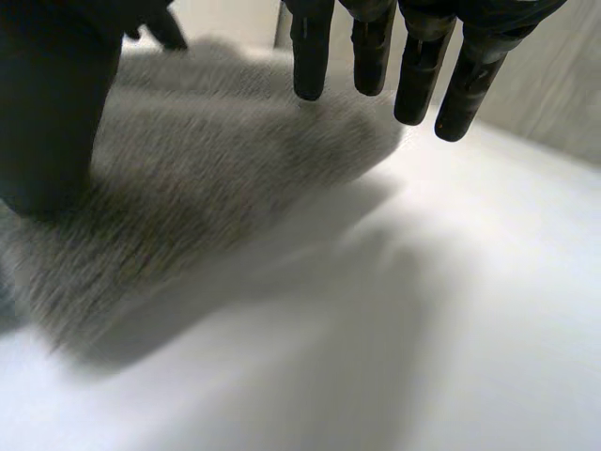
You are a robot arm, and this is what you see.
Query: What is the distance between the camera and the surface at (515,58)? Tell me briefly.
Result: That's 53.2 centimeters.
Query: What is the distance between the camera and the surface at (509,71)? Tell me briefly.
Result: It's roughly 54.3 centimeters from the lens.
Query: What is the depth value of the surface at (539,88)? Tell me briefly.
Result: About 52.1 centimeters from the camera.
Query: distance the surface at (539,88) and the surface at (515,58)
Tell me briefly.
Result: Just about 5.7 centimeters.
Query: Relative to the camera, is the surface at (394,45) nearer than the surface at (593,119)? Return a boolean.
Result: false
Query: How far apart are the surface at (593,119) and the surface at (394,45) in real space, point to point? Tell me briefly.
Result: Approximately 33.4 centimeters.
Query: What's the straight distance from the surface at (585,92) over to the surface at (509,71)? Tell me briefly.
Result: Close to 10.2 centimeters.
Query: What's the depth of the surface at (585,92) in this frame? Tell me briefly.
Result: I'd say 48.6 centimeters.
